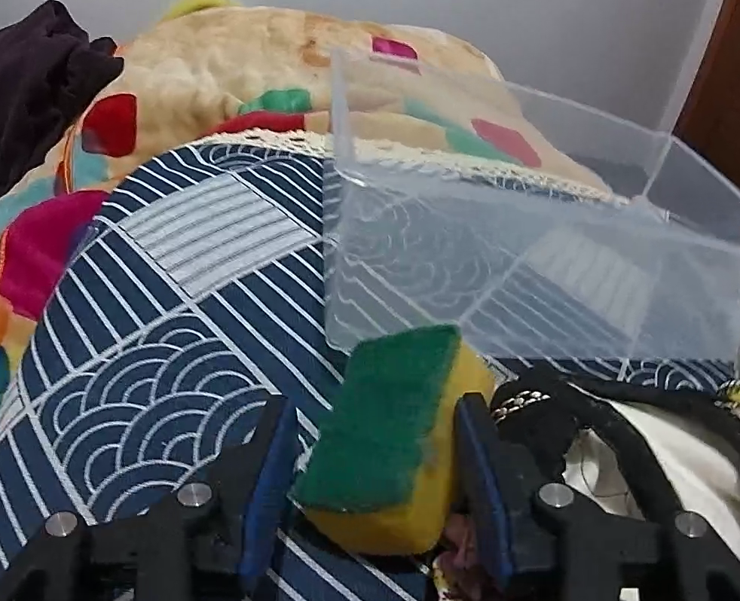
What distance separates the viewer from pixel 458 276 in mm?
144

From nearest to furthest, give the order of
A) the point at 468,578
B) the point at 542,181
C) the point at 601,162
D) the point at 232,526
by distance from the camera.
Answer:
the point at 232,526, the point at 468,578, the point at 601,162, the point at 542,181

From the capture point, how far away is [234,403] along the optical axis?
142 mm

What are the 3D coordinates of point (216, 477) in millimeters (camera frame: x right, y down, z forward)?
(-30, 35, 84)

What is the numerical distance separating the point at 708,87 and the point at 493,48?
112.2 centimetres

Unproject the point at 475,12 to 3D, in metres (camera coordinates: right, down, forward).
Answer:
(0.369, -1.022, 1.388)

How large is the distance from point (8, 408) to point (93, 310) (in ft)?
0.171

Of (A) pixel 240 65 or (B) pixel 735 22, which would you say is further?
(B) pixel 735 22

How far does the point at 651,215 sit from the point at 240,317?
0.295m

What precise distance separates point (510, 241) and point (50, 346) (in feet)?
0.542

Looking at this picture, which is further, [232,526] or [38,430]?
[38,430]

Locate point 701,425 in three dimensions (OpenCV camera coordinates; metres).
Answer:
(0.096, 0.037, 0.106)

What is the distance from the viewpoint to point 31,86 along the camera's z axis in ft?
1.405

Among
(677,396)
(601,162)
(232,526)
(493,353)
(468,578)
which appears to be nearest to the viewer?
(232,526)

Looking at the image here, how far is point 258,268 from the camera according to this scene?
0.189 metres

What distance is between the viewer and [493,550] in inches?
2.78

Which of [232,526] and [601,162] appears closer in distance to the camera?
[232,526]

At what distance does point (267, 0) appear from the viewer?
1.216 metres

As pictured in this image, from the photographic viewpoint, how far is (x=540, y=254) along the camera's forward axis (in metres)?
0.139

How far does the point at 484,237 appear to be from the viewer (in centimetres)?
13.2

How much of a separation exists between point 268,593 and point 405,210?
0.360 feet

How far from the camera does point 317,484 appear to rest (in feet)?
0.332

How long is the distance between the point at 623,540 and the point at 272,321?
0.451 ft
